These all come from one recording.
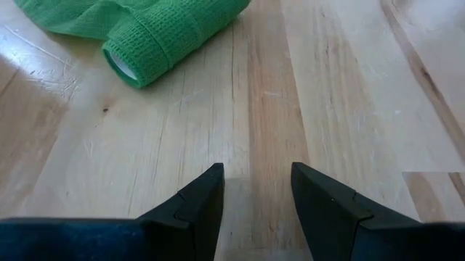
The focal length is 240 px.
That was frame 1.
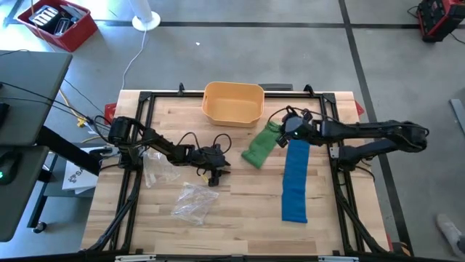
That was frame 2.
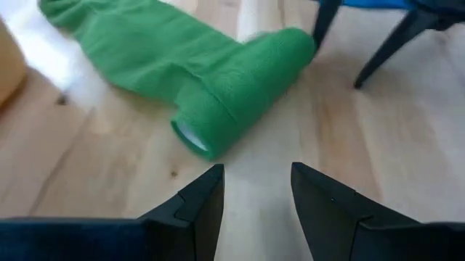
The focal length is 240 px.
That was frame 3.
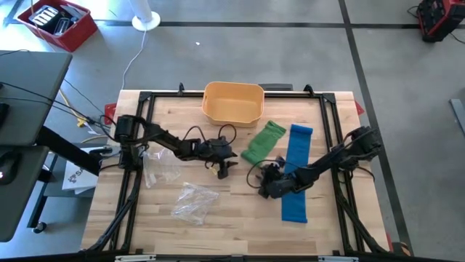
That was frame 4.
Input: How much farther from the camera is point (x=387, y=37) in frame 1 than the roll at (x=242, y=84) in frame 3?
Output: 0.04 metres
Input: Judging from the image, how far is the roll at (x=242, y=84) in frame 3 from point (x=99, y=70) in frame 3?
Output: ~0.12 metres
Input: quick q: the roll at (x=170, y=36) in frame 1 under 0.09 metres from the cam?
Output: No
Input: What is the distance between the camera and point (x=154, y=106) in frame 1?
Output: ~0.14 metres
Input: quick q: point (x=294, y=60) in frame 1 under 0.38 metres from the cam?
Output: Yes
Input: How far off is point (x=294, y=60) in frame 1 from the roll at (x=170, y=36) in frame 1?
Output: ~0.08 metres
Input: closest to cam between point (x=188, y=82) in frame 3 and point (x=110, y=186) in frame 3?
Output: Point (x=110, y=186) in frame 3
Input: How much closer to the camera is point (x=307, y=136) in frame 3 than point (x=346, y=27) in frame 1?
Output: 0.03 metres
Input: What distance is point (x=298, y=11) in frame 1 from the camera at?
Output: ~0.19 metres
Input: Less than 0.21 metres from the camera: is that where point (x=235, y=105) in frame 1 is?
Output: Yes
